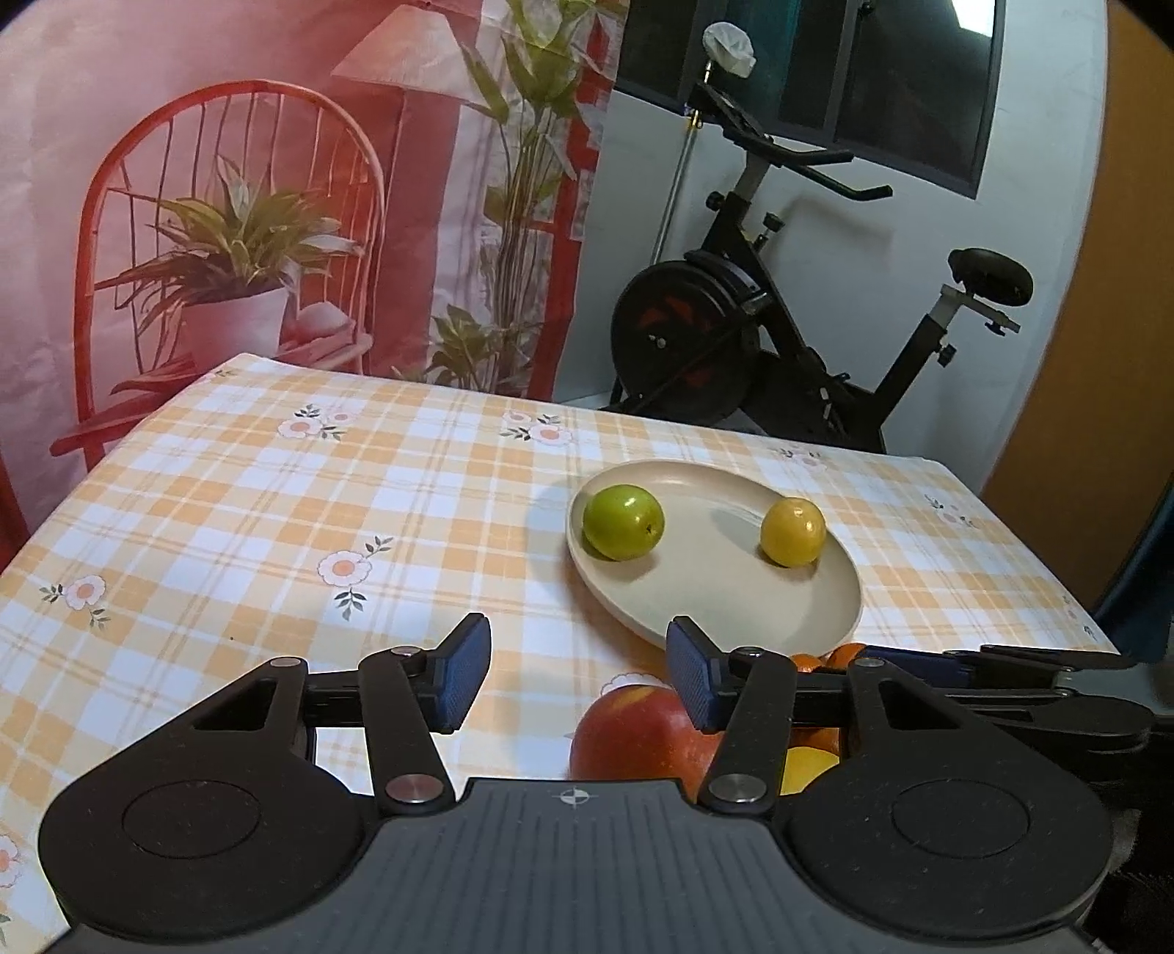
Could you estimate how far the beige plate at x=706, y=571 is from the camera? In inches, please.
That's 13.5 in.
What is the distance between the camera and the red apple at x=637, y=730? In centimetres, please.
Estimated at 17.8 cm.
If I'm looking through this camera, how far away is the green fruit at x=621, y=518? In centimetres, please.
31.4 cm, roughly.
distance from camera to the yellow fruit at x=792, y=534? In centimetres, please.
Approximately 34.2 cm.
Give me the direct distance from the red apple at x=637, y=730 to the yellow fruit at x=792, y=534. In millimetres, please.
That's roughly 211 mm.
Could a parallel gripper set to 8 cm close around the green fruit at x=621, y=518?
Yes.
